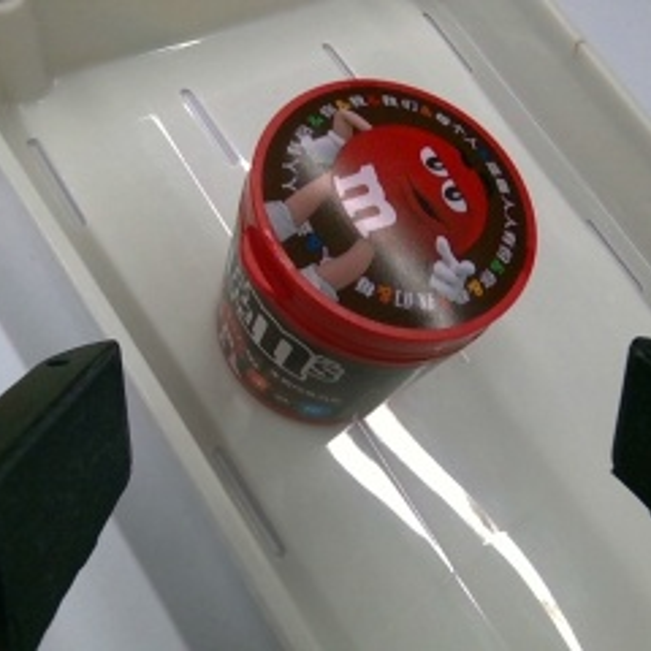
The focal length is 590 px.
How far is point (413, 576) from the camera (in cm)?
17.4
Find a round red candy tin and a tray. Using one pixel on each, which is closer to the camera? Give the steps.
Round red candy tin: pixel (381, 259), depth ≈ 11.6 cm
Tray: pixel (438, 527), depth ≈ 18.1 cm
Compare the depths: 11.6 < 18.1
Closer: round red candy tin
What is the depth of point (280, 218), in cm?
11.5
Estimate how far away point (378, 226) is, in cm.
11.8
